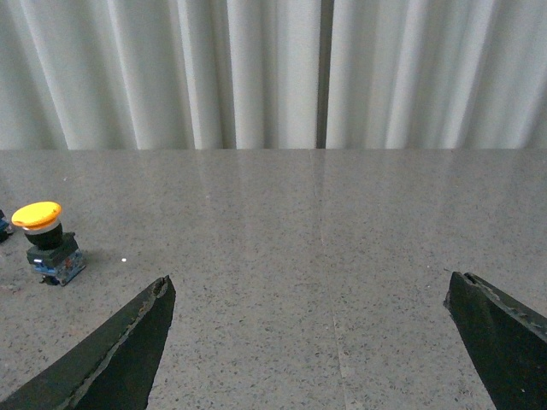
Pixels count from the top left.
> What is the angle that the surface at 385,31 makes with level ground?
87°
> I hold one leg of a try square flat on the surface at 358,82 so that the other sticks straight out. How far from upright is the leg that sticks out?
90°
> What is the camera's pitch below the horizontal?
30°
